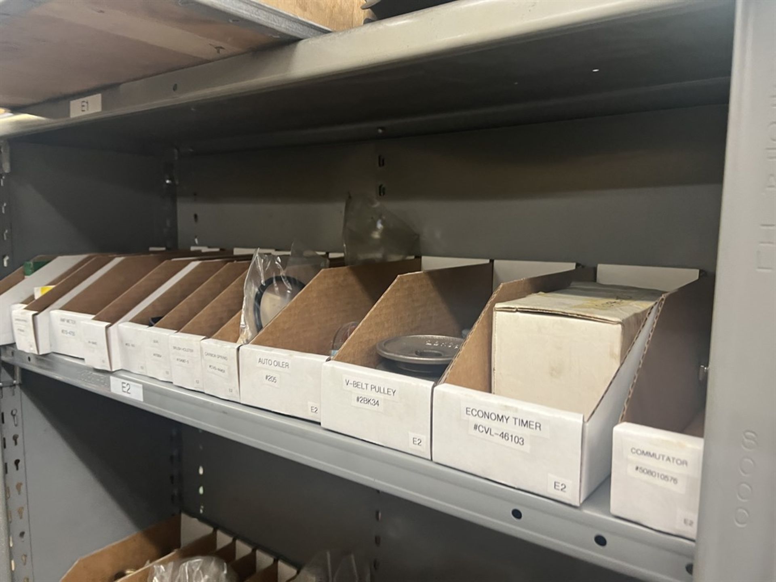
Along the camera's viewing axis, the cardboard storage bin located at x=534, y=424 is 61.5 cm out.
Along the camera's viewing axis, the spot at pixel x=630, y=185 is 91.7 cm out.
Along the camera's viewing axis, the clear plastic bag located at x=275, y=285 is 94.8 cm out.
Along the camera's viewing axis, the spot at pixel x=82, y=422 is 129.7 cm out.
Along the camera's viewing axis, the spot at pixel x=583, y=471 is 60.2 cm out.
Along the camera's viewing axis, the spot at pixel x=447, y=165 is 106.7 cm out.
